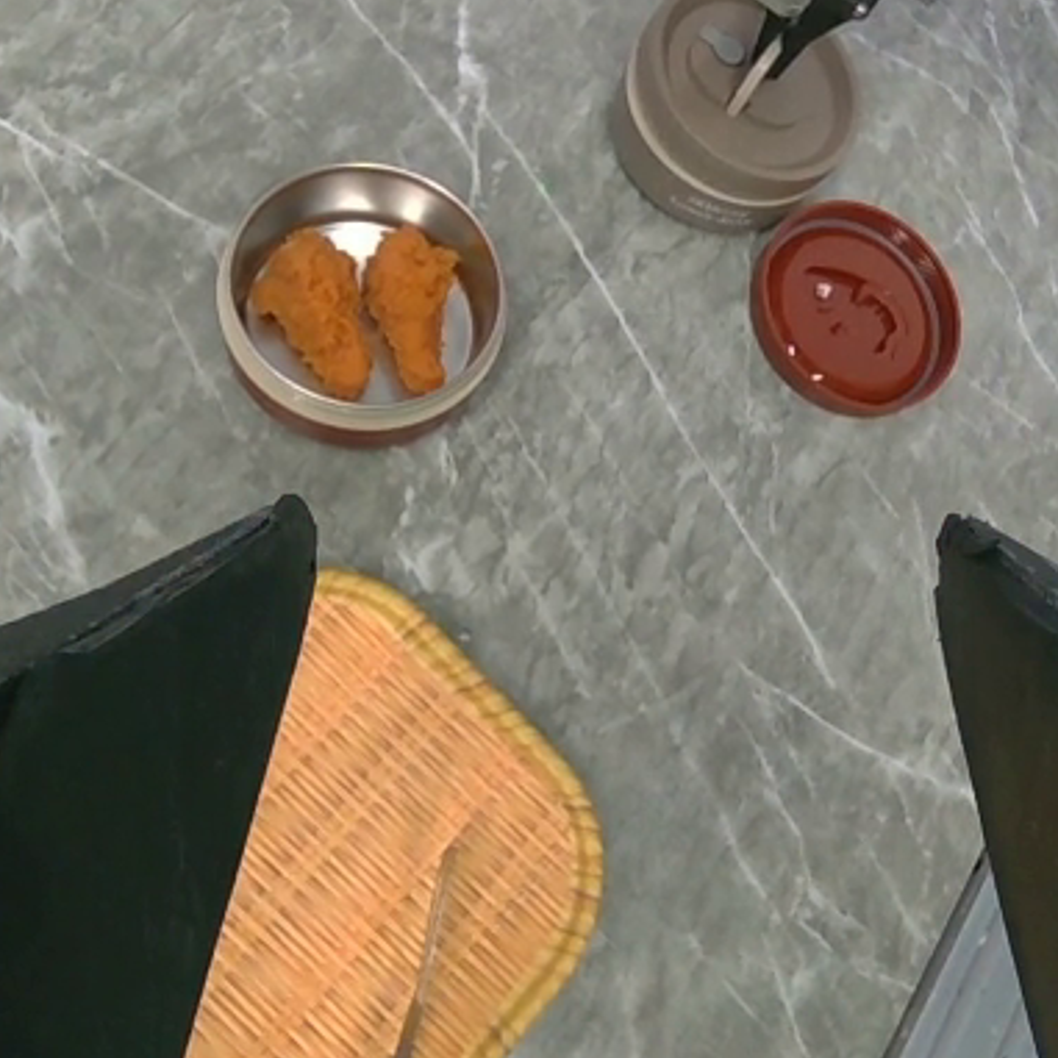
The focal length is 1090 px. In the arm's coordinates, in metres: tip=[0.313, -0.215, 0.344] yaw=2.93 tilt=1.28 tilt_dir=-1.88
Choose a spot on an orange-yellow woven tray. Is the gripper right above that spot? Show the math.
Orange-yellow woven tray: at (406, 759)
Where the gripper would land: (399, 734)
Offset right in the picture ≈ 0.004 m
Offset up in the picture ≈ -0.009 m
Picture right, in the arm's axes = (cos(yaw), sin(yaw)) = (cos(2.93), sin(2.93)) = (-0.978, 0.210)
Picture up, in the arm's axes = (-sin(yaw), cos(yaw)) = (-0.210, -0.978)
Move = offset right · picture right + offset up · picture up = 0.004 · (-0.978, 0.210) + (-0.009) · (-0.210, -0.978) = (-0.002, 0.010) m
Goal = tip + move = (0.313, -0.215) + (-0.002, 0.010) = (0.311, -0.205) m
Length of the move = √((-0.002)² + 0.010²) = 0.010 m
Lined up (within 0.02 m)? 0.010 < 0.02, so yes
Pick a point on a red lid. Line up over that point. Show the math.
Red lid: at (851, 295)
Where the gripper would land: (399, 734)
Offset right in the picture ≈ 0.213 m
Offset up in the picture ≈ 0.233 m
Picture right, in the arm's axes = (cos(yaw), sin(yaw)) = (cos(2.93), sin(2.93)) = (-0.978, 0.210)
Picture up, in the arm's axes = (-sin(yaw), cos(yaw)) = (-0.210, -0.978)
Move = offset right · picture right + offset up · picture up = 0.213 · (-0.978, 0.210) + 0.233 · (-0.210, -0.978) = (-0.257, -0.183) m
Goal = tip + move = (0.313, -0.215) + (-0.257, -0.183) = (0.056, -0.398) m
Length of the move = √((-0.257)² + (-0.183)²) = 0.315 m
Lined up to begin with (within 0.02 m)? 0.315 ≥ 0.02, so no
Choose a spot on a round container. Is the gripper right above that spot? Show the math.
Round container: at (356, 204)
Where the gripper would land: (399, 734)
Offset right in the picture ≈ -0.042 m
Offset up in the picture ≈ 0.216 m
Picture right, in the arm's axes = (cos(yaw), sin(yaw)) = (cos(2.93), sin(2.93)) = (-0.978, 0.210)
Picture up, in the arm's axes = (-sin(yaw), cos(yaw)) = (-0.210, -0.978)
Move = offset right · picture right + offset up · picture up = -0.042 · (-0.978, 0.210) + 0.216 · (-0.210, -0.978) = (-0.004, -0.220) m
Goal = tip + move = (0.313, -0.215) + (-0.004, -0.220) = (0.309, -0.435) m
Length of the move = √((-0.004)² + (-0.220)²) = 0.220 m
Lined up (within 0.02 m)? 0.220 ≥ 0.02, so no
